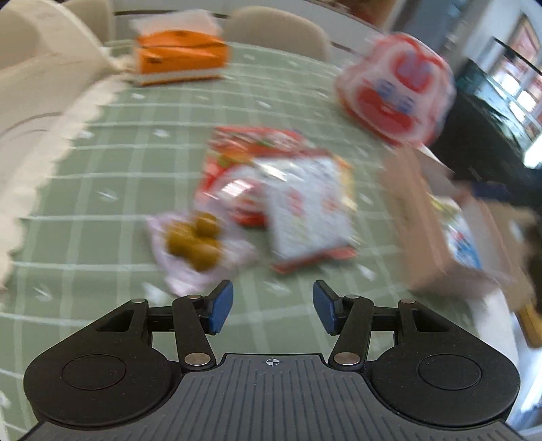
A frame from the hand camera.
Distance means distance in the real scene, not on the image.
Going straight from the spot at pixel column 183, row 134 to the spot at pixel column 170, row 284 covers 19cm.
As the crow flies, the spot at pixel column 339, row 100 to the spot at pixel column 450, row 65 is 223cm.
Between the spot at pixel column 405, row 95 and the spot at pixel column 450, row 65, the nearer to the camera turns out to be the spot at pixel column 405, row 95.
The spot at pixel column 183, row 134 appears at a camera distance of 28cm.
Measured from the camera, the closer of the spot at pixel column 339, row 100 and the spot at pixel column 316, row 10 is the spot at pixel column 339, row 100.
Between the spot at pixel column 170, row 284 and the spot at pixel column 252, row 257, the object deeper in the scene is the spot at pixel column 252, row 257.
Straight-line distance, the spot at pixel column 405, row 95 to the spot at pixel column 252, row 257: 39cm.
